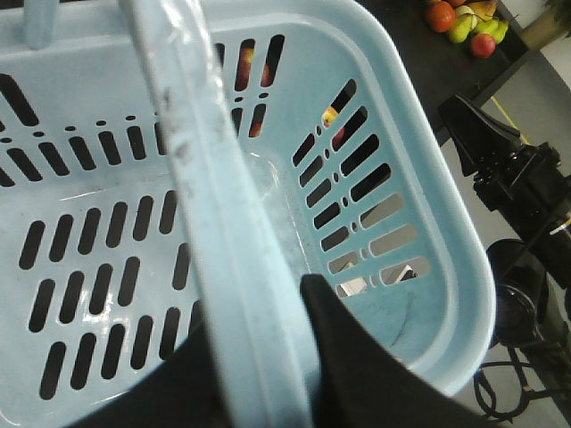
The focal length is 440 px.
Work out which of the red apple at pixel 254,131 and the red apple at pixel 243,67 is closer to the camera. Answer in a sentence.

The red apple at pixel 243,67 is closest.

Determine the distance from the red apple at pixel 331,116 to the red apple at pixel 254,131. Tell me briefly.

Estimated: 6.1 cm.

